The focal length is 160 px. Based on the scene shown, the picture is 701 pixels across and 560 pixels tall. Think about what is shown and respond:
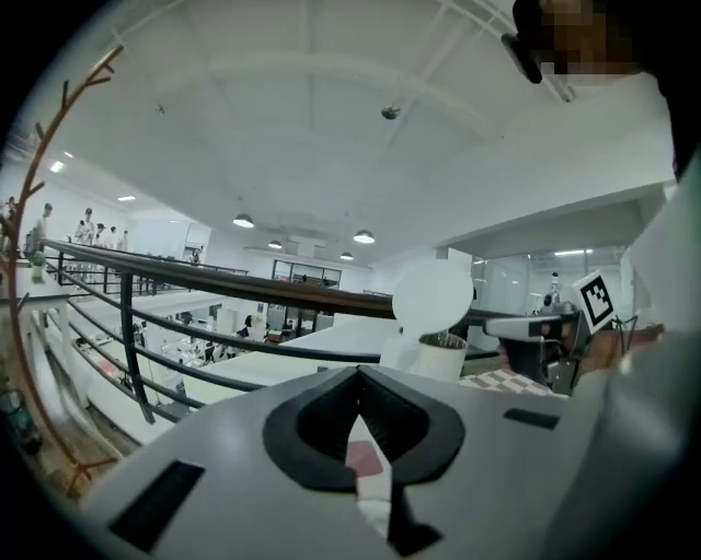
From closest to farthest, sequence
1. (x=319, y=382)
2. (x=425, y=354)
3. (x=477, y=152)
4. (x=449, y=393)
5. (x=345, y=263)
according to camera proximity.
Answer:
1. (x=449, y=393)
2. (x=319, y=382)
3. (x=425, y=354)
4. (x=477, y=152)
5. (x=345, y=263)

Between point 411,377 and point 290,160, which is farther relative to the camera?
point 290,160

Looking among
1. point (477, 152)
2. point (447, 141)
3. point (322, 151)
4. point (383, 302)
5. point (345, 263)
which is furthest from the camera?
point (345, 263)

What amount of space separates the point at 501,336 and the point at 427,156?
11.706 ft

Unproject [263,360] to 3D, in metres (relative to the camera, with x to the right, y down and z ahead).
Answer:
(-1.045, 0.923, 1.683)

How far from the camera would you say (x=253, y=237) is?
562.1 centimetres

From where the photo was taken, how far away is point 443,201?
9.395 ft

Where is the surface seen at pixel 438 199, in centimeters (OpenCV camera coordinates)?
(176.9, -170.2, 298.4)

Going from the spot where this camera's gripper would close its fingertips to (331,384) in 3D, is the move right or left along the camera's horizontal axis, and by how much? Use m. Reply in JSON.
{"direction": "left", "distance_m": 0.019}

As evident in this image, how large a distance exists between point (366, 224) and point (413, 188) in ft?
6.60

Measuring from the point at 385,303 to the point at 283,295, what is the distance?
0.34 meters

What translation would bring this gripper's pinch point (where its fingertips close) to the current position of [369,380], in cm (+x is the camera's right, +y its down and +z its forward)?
(0.2, 0.5, -2.1)

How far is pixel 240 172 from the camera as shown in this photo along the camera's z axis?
10.062ft

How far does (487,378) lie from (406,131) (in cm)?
332.4

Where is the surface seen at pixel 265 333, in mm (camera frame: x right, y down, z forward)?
(-3762, 2224, 6460)

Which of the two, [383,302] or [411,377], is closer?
[411,377]

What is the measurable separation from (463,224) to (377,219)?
277.2cm

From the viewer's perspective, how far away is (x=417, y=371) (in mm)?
227

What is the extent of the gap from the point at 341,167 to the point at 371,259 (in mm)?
3340

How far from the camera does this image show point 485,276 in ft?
12.37

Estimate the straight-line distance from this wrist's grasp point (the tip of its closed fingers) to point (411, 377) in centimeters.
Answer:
3.7

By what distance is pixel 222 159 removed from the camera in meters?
2.56

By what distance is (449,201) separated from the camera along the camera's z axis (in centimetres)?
269.9

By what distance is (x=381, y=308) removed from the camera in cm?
55.9

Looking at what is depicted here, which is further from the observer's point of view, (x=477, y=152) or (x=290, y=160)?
(x=290, y=160)

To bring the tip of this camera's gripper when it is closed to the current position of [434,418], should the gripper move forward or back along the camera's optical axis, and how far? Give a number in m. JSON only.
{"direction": "back", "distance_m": 0.065}

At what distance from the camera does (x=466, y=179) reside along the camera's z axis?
221.8 centimetres
